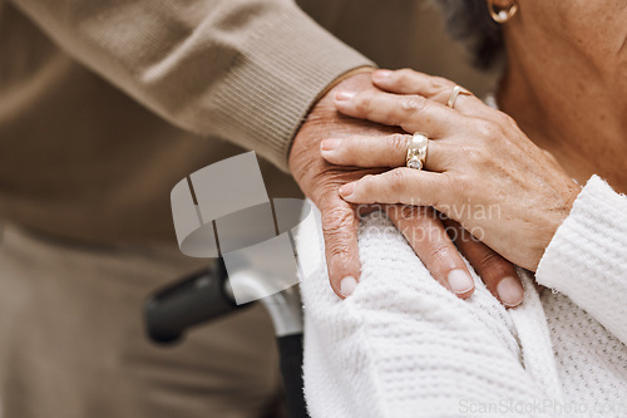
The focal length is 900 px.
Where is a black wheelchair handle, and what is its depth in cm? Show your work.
Position in the image: (188, 304)
Opposite edges: (146, 329), (226, 280)
Size in pixels = √((226 - 146)² + (329 - 280)²) = 94 px
Real size ≈ 7.5 cm
Depth = focal length × real size / size in pixels = 900 × 7.5 / 94 = 71.8 cm
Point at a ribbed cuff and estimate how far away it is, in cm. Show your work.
Position in the image: (280, 82)
Opposite edges: (237, 142), (319, 26)
Size in pixels = √((319 - 237)² + (142 - 26)²) = 142 px
Real size ≈ 10.0 cm
Depth = focal length × real size / size in pixels = 900 × 10.0 / 142 = 63.4 cm
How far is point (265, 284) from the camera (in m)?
0.62
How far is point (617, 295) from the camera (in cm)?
52.4
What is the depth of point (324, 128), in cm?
61.3
